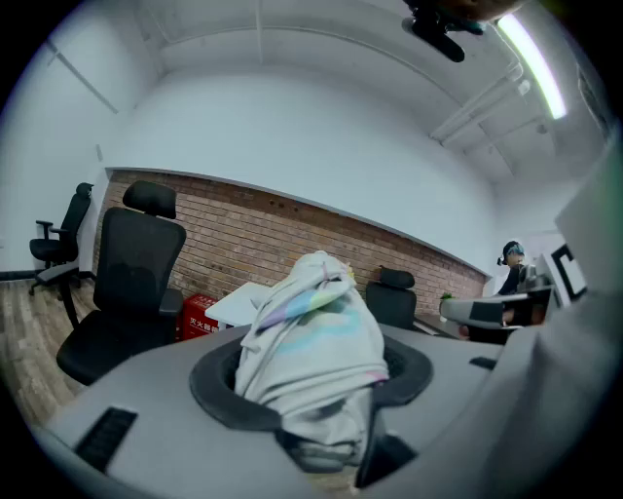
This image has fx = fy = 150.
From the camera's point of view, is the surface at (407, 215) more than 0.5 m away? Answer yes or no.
yes
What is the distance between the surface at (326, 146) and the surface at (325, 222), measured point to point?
0.62 m
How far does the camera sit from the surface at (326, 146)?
1.04 m
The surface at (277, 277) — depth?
1.09 m
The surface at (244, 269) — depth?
1.05 m
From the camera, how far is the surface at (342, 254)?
1.17 m
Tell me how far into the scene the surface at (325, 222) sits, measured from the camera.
1.16 m
